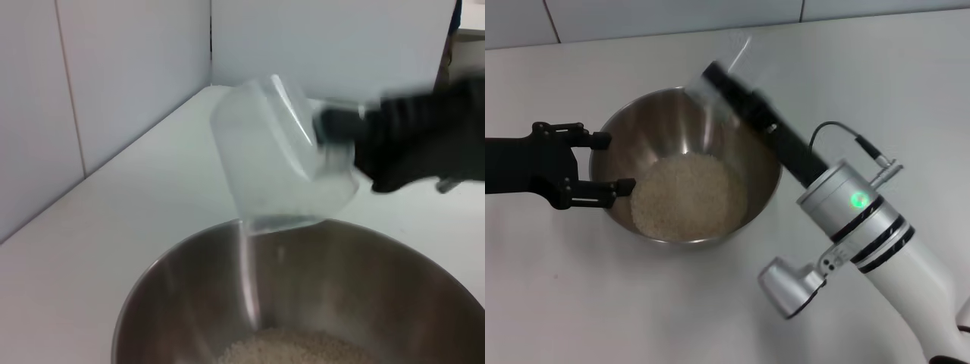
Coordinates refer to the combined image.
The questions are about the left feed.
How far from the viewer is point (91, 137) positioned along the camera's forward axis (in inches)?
22.51

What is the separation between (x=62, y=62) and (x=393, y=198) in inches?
15.74

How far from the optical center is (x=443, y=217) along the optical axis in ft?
1.69

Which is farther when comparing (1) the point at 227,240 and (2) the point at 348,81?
(2) the point at 348,81

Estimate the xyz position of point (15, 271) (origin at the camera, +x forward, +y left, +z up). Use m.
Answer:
(0.431, 0.205, -0.081)

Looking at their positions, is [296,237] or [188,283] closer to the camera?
[188,283]

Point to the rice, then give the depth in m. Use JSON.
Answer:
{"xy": [296, 352], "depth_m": 0.352}

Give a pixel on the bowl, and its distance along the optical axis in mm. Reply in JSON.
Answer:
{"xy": [190, 288], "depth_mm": 324}

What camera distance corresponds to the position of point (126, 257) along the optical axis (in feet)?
1.47

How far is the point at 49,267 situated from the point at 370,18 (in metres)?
0.59

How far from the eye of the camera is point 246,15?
795 mm

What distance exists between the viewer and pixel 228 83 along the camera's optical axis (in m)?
0.87

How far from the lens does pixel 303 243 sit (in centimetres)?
36.1

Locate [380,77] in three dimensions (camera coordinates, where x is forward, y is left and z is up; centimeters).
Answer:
(76.6, -23.6, 17.7)

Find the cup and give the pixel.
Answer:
(277, 159)

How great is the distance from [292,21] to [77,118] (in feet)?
1.35

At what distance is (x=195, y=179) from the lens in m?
0.57

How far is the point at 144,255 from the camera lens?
0.45 metres

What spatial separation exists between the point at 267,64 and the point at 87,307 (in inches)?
22.19

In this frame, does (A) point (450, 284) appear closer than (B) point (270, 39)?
Yes
